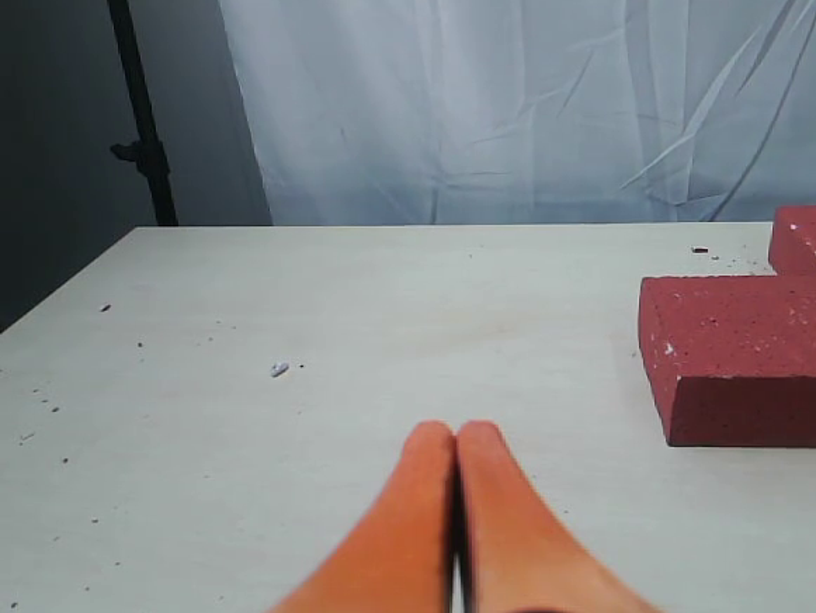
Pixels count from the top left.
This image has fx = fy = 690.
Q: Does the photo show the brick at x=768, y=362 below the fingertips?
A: No.
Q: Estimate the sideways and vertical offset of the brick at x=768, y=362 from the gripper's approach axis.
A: Right: 17.9 cm / down: 10.2 cm.
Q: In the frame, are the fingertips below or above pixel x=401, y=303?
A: Below.
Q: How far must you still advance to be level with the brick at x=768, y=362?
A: ~25.2 cm.
